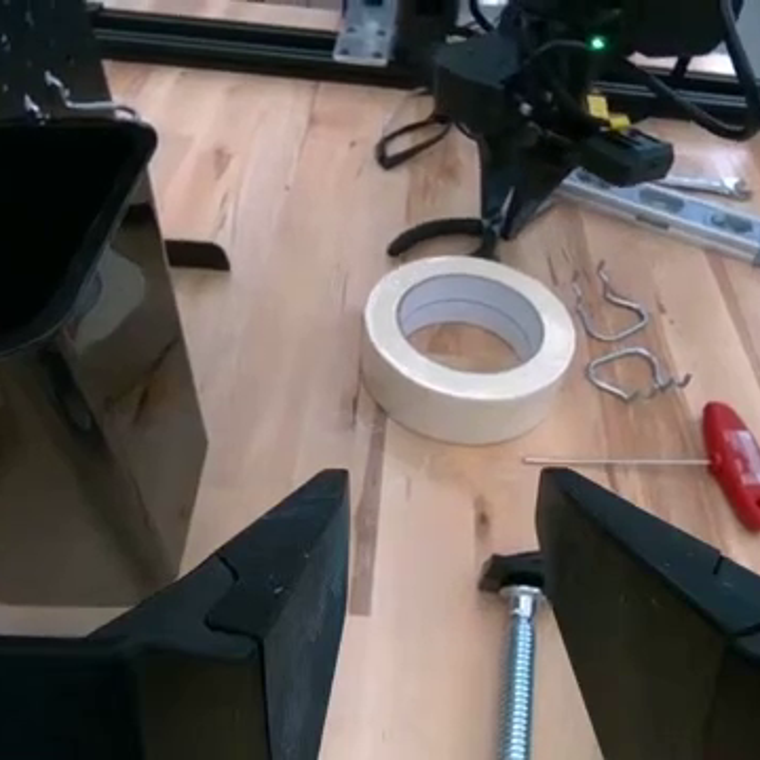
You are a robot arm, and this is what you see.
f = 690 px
Suppose the image is mirrored top-to-bottom; is the white tape roll then positioned lower in it than the silver threaded screw @ (520, 657)?
Answer: yes
Tapping the silver threaded screw @ (520, 657) on its right edge sends it which way, toward the centre or away from the centre of the image?
Answer: toward the centre
If a marble started at the silver threaded screw @ (520, 657) and rolled straight toward the right edge of the photo, would it cross the photo's centre line?
Answer: no
